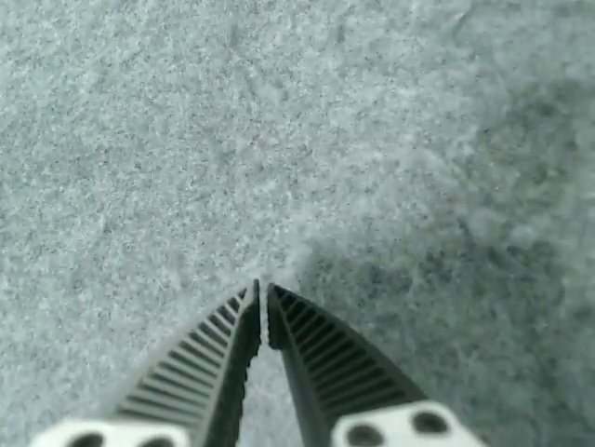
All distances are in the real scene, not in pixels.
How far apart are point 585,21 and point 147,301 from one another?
199mm

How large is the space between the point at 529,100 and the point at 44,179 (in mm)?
216

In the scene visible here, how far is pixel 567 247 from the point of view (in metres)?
0.138

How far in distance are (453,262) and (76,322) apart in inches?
6.34

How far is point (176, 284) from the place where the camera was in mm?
179

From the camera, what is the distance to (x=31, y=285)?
20.2 cm

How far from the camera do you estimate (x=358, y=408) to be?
8.1cm

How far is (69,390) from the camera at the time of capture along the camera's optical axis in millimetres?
186

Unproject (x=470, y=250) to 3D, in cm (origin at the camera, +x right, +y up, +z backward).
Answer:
(6.3, -1.0, -14.5)

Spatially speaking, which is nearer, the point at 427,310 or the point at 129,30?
the point at 427,310

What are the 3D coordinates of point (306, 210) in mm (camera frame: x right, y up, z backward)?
(7, 4, -168)

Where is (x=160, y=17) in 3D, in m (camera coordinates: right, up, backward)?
(-0.062, 0.099, -0.207)

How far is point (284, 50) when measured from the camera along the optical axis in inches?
7.15

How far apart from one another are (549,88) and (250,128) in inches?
4.43

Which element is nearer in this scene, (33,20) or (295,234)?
(295,234)

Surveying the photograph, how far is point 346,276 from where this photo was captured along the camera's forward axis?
0.515 feet

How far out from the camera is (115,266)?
190mm

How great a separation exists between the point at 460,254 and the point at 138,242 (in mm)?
133

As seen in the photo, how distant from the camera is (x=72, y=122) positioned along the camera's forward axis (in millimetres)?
212

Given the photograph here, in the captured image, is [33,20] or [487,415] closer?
[487,415]

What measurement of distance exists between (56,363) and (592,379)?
207 millimetres
